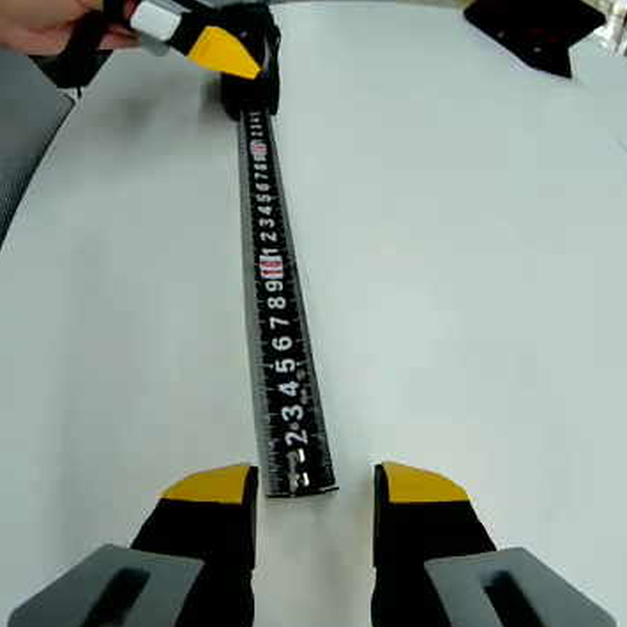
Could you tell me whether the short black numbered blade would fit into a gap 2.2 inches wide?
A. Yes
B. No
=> A
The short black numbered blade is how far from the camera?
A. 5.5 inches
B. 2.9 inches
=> A
